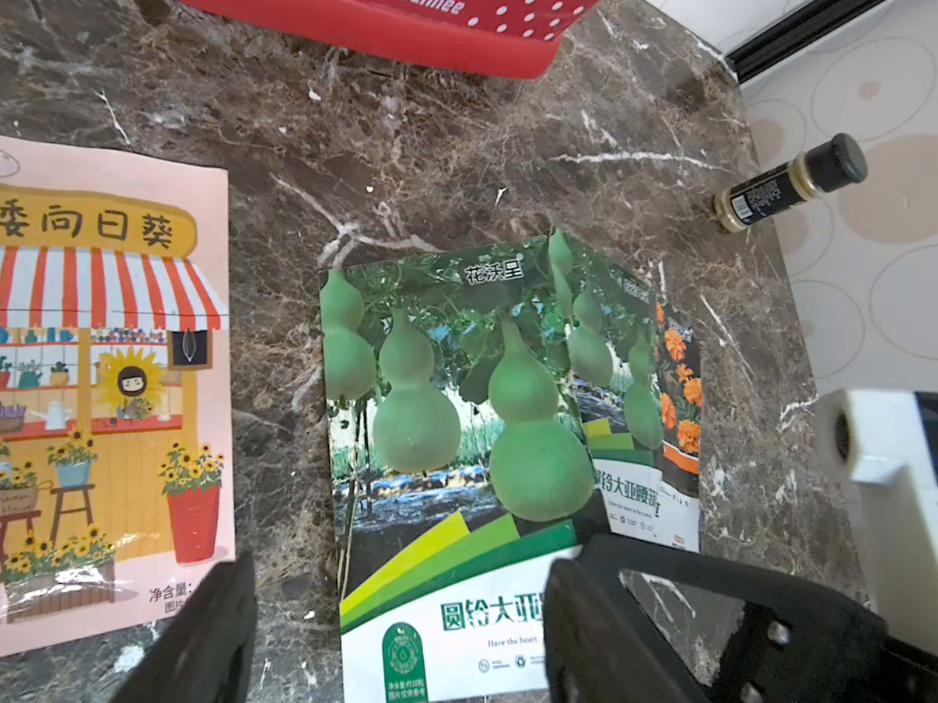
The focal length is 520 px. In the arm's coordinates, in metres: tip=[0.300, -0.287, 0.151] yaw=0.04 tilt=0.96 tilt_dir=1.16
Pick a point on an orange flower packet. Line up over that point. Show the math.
Orange flower packet: pixel (678, 388)
Where the gripper would land: (207, 546)
Offset right in the image ≈ 0.334 m
Offset up in the image ≈ 0.090 m
Image right, in the arm's axes = (cos(yaw), sin(yaw)) = (cos(0.04), sin(0.04)) = (0.999, 0.040)
Image up, in the arm's axes = (-sin(yaw), cos(yaw)) = (-0.040, 0.999)
Move = offset right × image right + offset up × image up = 0.334 × (0.999, 0.040) + 0.090 × (-0.040, 0.999) = (0.330, 0.103) m
New position = tip + move = (0.300, -0.287) + (0.330, 0.103) = (0.630, -0.184) m
Length of the move = √(0.330² + 0.103²) = 0.346 m
Lined up before moving (within 0.02 m)? 0.346 ≥ 0.02, so no
